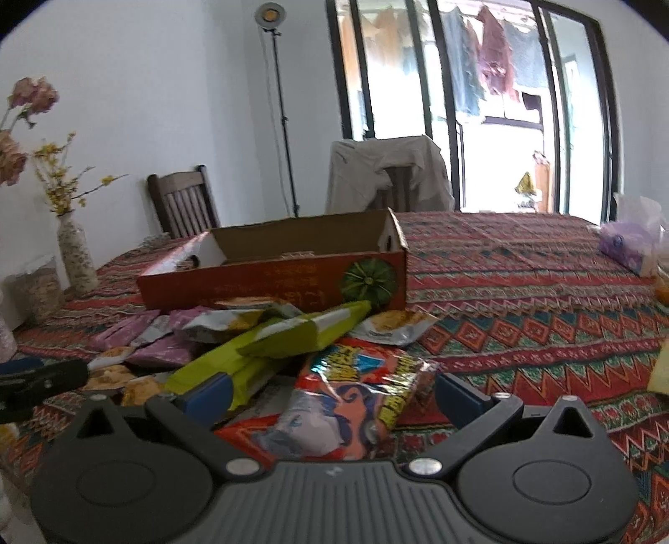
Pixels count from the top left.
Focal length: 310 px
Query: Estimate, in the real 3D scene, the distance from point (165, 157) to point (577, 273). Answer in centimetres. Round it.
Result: 132 centimetres
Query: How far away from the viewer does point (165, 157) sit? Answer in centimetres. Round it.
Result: 99 centimetres
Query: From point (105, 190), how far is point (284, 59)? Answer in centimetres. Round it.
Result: 159 centimetres
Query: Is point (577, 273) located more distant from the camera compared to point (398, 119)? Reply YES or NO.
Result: NO
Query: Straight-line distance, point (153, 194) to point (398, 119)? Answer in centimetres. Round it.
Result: 173 centimetres
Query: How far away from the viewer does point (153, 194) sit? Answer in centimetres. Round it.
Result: 91 centimetres
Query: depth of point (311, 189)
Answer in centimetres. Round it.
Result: 198 centimetres
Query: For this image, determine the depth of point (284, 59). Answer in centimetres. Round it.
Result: 159 centimetres
